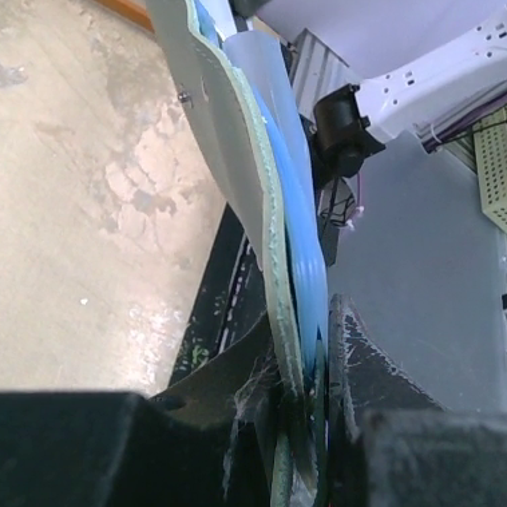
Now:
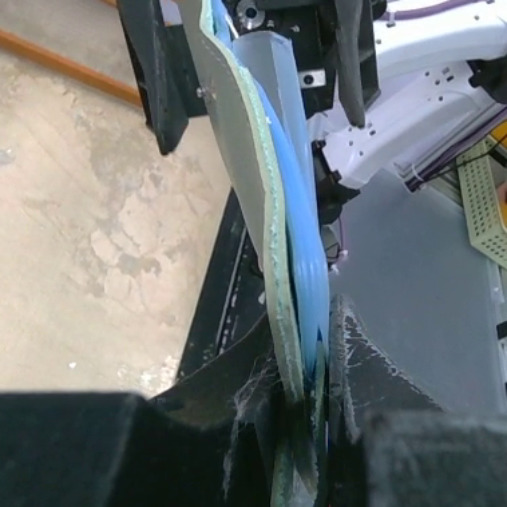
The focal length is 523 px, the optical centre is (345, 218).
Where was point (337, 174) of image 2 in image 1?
[366, 120]
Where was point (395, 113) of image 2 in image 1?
[439, 64]
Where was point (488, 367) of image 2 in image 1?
[492, 336]
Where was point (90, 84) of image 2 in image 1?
[108, 7]
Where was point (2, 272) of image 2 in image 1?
[12, 198]
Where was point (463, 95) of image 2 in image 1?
out of view
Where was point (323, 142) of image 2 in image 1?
[356, 86]
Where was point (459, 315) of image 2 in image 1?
[467, 281]
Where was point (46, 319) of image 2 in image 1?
[57, 251]
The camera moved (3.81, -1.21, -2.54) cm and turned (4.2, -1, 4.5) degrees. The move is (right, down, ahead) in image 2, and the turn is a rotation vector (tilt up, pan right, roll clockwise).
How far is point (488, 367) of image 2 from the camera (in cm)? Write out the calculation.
In image 1: (492, 336)
Lens distortion: small
With the camera's turn undone = (492, 336) rotated by (-4.2, 1, -4.5) degrees = (515, 365)
Parallax in x = 515 - 488 = 27 px
Pixels from centre = 515 - 345 = 170 px
Depth = (focal length * move right - pixels from centre * move ahead) / parallax = (523 * 3.81 - 170 * (-2.54)) / 27 = (1992.63 - (-431.8)) / 27 = 2424.43 / 27 = 89.8 cm
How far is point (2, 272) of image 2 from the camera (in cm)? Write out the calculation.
In image 1: (12, 198)
Lens distortion: too large to triangulate
Depth by eye: about 47.8 cm
